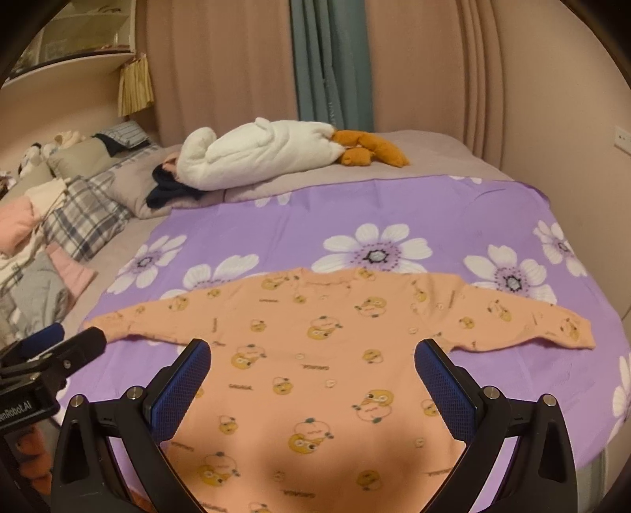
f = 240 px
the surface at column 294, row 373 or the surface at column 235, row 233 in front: The surface at column 294, row 373.
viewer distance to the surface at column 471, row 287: 36.9 cm.
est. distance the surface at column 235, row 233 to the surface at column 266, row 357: 38.2 cm.
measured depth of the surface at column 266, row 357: 31.5 cm.
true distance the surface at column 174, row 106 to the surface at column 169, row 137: 22.9 cm.
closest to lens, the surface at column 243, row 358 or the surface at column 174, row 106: The surface at column 243, row 358.
